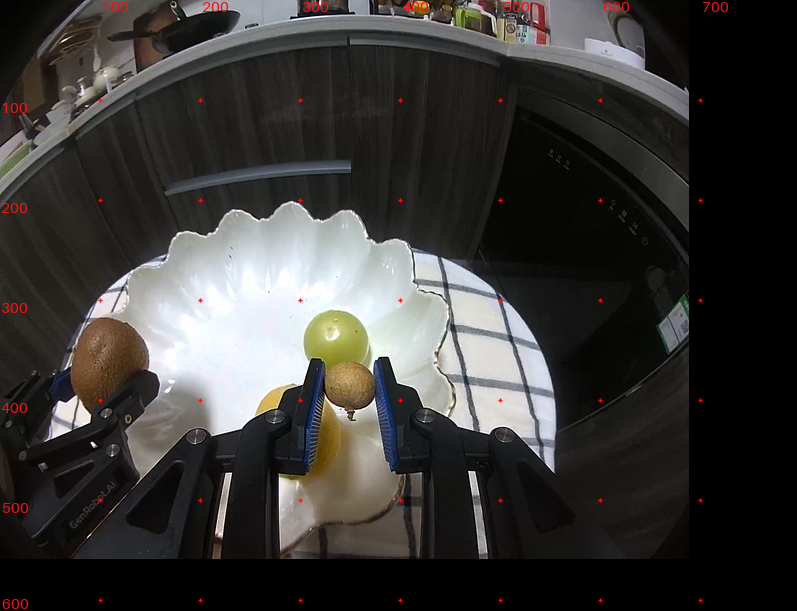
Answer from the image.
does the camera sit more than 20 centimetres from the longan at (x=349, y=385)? no
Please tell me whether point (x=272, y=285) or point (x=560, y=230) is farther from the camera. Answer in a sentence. The more distant is point (x=560, y=230).
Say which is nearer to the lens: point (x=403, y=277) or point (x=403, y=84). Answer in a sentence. It looks like point (x=403, y=277) is nearer.
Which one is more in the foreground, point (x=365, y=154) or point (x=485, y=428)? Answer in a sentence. Point (x=485, y=428) is in front.
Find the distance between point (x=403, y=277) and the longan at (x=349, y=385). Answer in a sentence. I get 11.6 centimetres.
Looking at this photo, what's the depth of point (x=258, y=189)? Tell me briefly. Close to 68.0 centimetres.
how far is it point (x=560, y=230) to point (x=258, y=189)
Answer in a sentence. The distance is about 75.1 centimetres.
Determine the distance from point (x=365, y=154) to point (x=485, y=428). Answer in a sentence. That's roughly 64.3 centimetres.
